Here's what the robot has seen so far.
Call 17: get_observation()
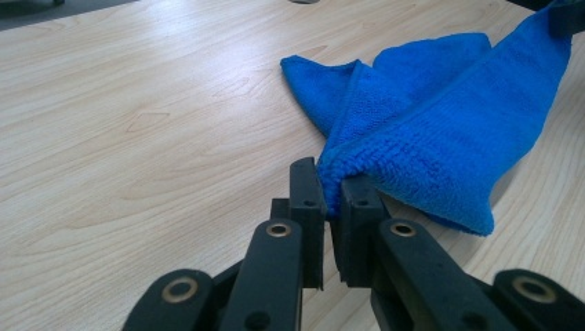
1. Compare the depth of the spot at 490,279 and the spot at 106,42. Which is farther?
The spot at 106,42.
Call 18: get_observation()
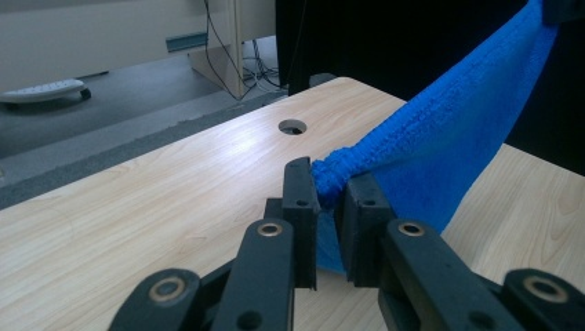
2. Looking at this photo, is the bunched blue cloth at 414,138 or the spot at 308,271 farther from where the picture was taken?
The bunched blue cloth at 414,138.
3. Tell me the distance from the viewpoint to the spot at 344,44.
1.529 m.
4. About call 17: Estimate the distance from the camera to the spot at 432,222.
0.184 m.
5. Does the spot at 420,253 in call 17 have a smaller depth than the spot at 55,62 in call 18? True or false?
True.
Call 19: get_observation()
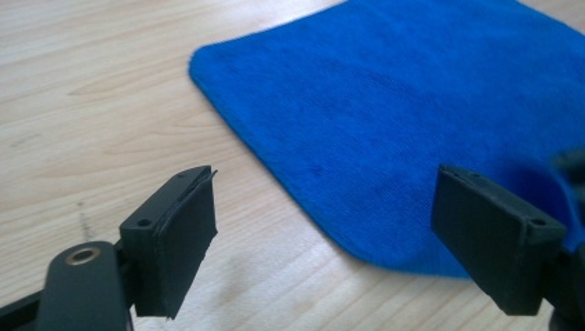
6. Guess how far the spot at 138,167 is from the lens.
0.163 m.
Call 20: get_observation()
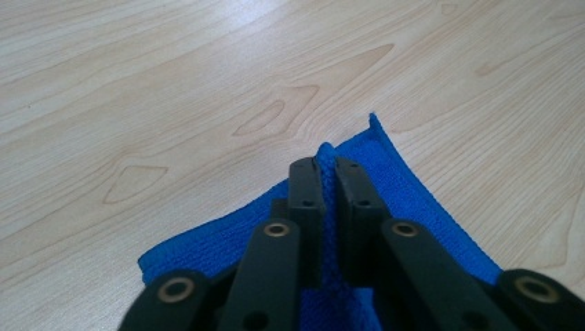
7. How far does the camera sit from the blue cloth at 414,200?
0.152 m.
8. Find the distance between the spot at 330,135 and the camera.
0.170 m.
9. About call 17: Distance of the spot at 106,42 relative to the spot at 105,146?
0.136 m.
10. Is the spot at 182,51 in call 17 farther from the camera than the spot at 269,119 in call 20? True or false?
True.
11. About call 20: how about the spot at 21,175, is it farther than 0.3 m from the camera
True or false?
False.
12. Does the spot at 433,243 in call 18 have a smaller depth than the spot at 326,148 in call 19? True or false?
True.
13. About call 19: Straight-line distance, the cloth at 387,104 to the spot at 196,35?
0.150 m.
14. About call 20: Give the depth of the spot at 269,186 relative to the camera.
0.152 m.
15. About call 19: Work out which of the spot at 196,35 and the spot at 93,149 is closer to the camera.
The spot at 93,149.
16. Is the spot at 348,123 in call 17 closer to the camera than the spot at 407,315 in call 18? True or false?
False.
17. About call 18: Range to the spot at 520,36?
0.196 m.
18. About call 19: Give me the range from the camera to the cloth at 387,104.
0.198 m.
